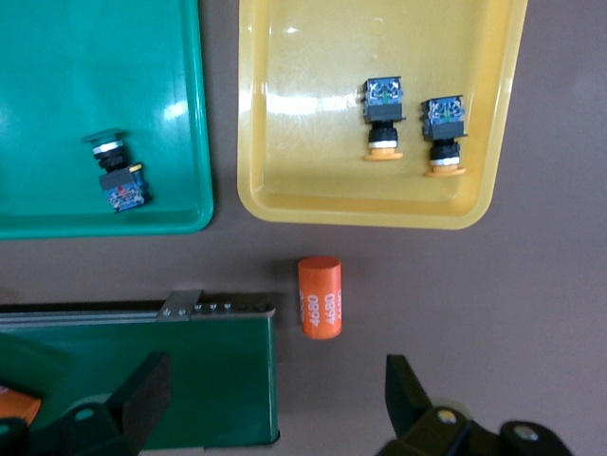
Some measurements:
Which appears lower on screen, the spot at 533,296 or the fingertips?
the fingertips
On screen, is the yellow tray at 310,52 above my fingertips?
yes
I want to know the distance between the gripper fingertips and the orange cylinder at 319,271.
21.8 centimeters
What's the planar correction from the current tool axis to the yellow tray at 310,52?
right: 1.8 centimeters, up: 21.1 centimeters
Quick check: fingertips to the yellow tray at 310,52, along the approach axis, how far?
22.7 centimeters
